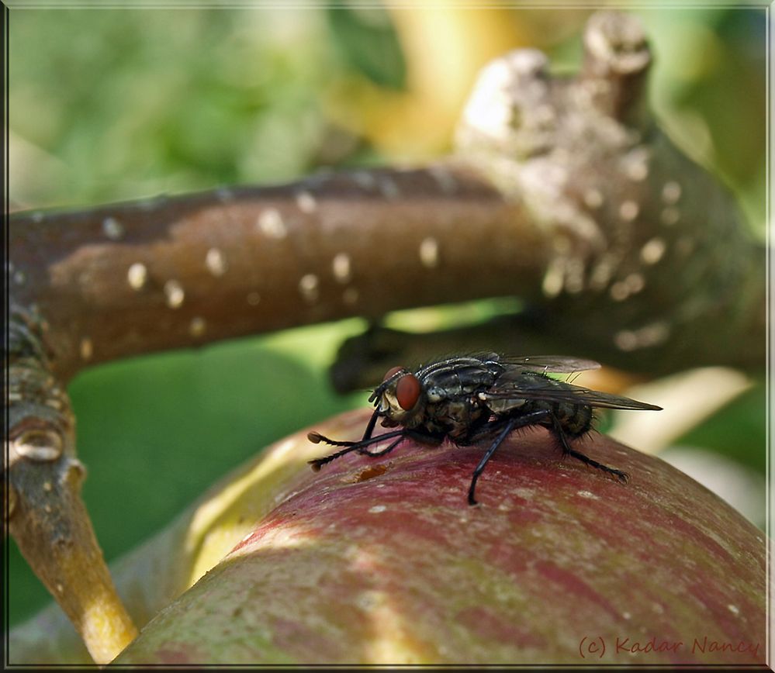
1. What depth would a depth sensor at the camera report for the apple? Round it.
7 cm
